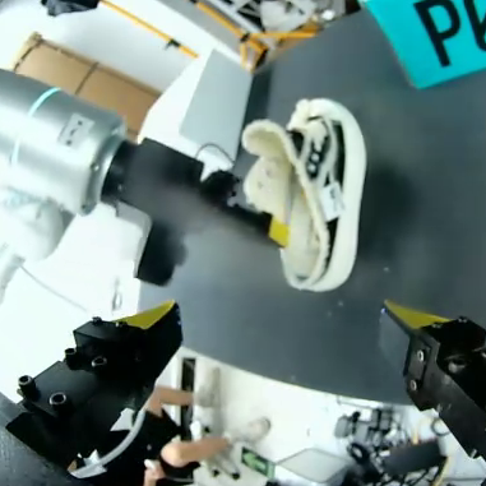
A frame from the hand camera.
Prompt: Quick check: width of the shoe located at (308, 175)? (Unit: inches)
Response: 5 inches

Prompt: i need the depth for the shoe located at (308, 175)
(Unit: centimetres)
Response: It's about 27 centimetres away.

